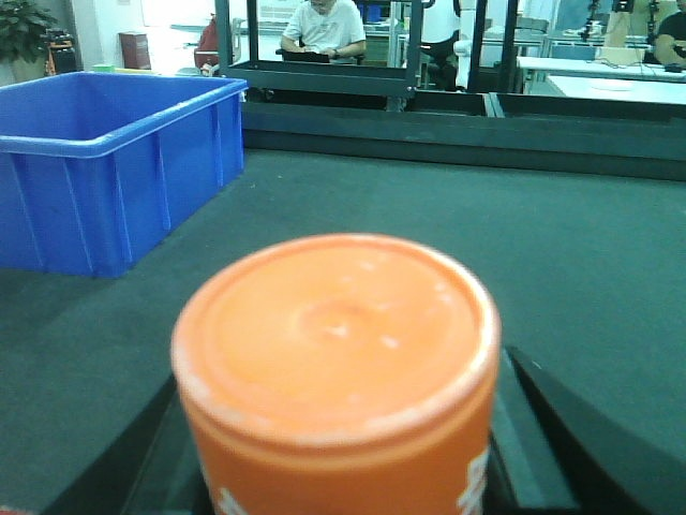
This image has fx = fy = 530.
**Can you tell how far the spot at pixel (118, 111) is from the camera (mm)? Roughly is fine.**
1020

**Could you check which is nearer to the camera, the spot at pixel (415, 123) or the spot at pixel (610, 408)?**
spot at pixel (610, 408)

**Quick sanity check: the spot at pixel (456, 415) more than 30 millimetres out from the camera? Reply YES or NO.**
YES.

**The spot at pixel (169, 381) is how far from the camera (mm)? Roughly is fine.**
101

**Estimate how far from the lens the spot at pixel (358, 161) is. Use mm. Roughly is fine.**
1098

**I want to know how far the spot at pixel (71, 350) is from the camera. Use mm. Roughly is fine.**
521

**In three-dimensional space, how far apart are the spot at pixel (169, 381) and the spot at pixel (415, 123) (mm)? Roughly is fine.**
1034

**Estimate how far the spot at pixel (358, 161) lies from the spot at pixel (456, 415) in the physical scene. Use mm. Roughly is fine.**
1044

